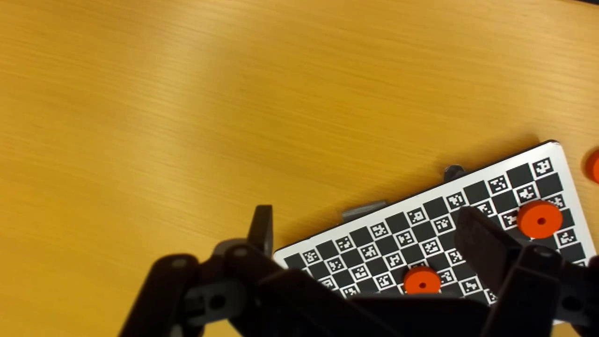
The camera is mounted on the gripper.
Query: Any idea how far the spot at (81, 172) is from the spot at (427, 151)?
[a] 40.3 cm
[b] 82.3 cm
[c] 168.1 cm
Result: a
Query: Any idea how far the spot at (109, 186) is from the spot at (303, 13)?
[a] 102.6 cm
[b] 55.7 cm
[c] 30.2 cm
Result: c
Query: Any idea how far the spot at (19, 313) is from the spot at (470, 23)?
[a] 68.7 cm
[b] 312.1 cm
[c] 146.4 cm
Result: a
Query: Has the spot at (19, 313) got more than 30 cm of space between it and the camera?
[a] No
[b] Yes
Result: b
